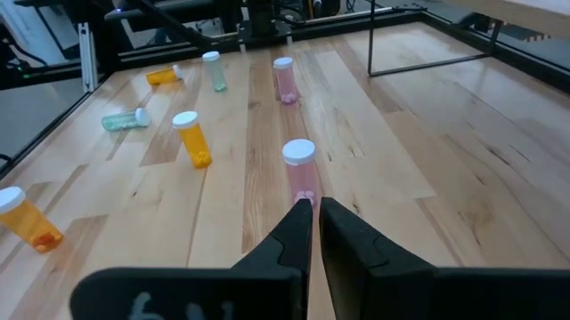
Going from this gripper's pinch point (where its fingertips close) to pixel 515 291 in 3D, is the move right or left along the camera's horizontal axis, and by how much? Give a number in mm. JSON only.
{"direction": "right", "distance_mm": 17}

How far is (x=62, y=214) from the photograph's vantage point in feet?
0.980

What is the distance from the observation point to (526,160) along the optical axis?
0.893ft

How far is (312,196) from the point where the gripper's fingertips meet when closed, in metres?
0.148

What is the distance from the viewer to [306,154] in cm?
22.5

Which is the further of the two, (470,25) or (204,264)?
(470,25)

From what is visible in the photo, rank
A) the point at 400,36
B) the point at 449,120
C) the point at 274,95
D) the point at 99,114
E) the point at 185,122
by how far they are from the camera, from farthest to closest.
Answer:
the point at 400,36 > the point at 99,114 > the point at 274,95 > the point at 449,120 > the point at 185,122

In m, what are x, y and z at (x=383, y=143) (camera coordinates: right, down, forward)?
(0.106, -0.020, 0.323)

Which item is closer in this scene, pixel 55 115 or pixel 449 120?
pixel 449 120

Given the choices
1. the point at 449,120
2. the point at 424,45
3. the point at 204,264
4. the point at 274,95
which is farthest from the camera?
the point at 424,45

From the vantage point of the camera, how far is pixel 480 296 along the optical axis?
0.115 feet

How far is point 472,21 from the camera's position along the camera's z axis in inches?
21.49

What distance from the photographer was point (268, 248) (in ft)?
0.218

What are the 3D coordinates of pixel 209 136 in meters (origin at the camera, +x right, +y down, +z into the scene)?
(-0.106, -0.033, 0.385)

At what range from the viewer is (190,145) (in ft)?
1.023

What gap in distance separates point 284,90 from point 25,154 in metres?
0.382

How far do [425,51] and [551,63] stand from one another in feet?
0.607

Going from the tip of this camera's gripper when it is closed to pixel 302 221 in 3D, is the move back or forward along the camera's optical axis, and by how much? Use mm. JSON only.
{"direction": "back", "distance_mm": 27}

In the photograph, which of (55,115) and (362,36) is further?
(362,36)

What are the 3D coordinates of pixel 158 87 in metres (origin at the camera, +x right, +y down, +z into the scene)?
(-0.252, -0.142, 0.552)

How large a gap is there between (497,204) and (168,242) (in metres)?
0.283

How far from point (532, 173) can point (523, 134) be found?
0.066 metres

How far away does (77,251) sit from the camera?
258 mm

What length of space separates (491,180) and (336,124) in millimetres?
177

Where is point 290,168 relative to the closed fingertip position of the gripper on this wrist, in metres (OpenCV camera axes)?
(-0.009, -0.013, 0.123)

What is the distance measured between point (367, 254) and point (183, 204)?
257 mm

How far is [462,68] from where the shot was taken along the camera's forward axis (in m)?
0.445
